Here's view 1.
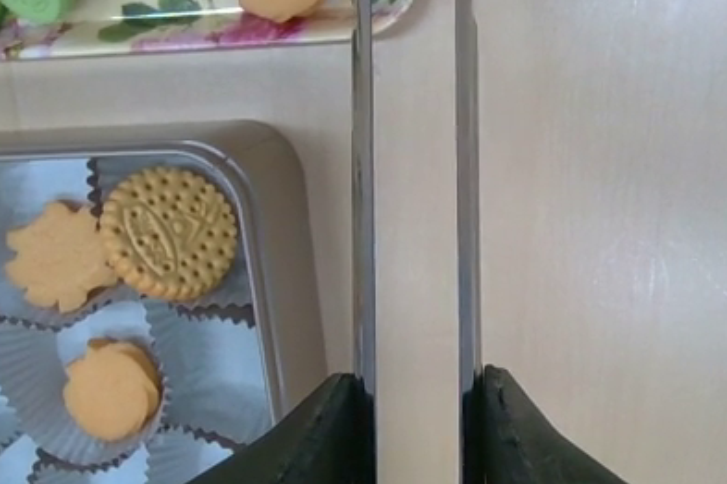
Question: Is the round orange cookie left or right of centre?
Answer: left

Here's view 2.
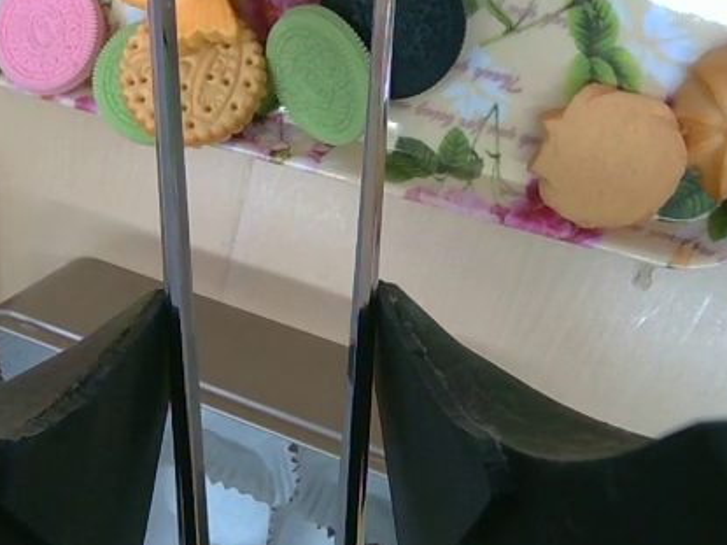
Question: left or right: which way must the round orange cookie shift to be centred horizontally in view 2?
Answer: left

